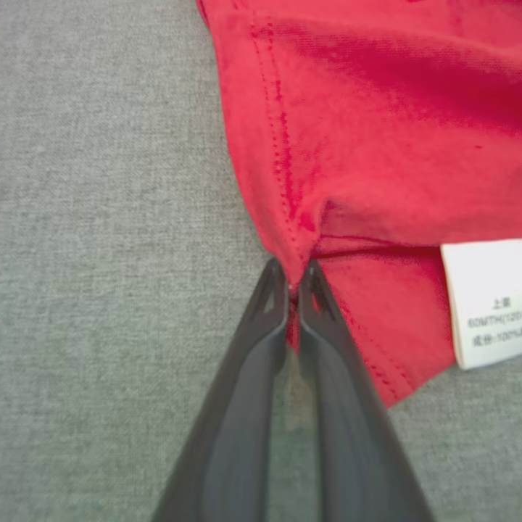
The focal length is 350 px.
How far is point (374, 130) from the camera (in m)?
0.11
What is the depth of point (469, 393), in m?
0.10
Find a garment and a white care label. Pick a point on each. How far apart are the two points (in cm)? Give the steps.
Garment: pixel (434, 144), depth ≈ 10.6 cm
White care label: pixel (496, 301), depth ≈ 9.1 cm
Offset across the image ≈ 4.6 cm
Depth offset = 10.6 - 9.1 = 1.5 cm
Distance = sqrt(offset across the image^2 + depth offset^2) = sqrt(4.6^2 + 1.5^2) = 4.8 cm
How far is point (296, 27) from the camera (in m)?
0.11
